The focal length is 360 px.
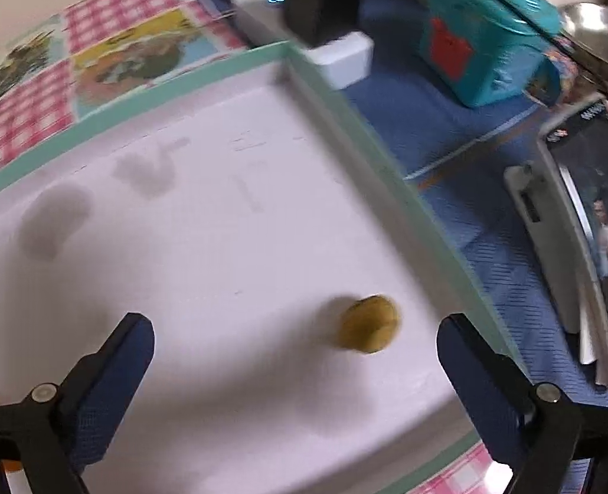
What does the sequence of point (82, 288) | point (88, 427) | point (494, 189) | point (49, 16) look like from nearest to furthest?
point (88, 427)
point (82, 288)
point (494, 189)
point (49, 16)

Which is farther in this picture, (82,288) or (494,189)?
(494,189)

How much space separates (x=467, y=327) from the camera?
0.10 meters

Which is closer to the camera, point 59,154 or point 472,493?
point 472,493

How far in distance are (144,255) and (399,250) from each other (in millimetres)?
129

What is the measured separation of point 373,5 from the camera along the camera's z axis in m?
0.28

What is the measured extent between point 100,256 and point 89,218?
2.6 cm

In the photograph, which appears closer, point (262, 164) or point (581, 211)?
point (581, 211)

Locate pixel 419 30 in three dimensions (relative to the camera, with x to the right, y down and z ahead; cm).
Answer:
(10.2, -18.5, 26.1)

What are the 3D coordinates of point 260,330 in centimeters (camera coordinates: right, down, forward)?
(-2.0, 3.8, 16.2)

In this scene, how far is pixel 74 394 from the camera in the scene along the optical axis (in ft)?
0.22

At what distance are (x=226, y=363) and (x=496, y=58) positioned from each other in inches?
9.07

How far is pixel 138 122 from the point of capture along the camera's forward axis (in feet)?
0.62

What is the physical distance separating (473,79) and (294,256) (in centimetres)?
16.7

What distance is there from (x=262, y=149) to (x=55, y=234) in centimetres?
13.3

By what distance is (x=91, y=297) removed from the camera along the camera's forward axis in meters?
0.16

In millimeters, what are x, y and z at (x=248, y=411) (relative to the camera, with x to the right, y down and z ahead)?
(-24, 74, 149)

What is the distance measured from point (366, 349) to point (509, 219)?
11.7 centimetres

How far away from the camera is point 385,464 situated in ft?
0.46

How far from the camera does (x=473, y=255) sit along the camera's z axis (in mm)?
177

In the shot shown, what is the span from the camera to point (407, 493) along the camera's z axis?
11.2 cm

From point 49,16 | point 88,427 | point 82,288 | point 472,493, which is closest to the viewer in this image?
point 88,427

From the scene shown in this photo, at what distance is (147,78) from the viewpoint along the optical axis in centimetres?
21.8
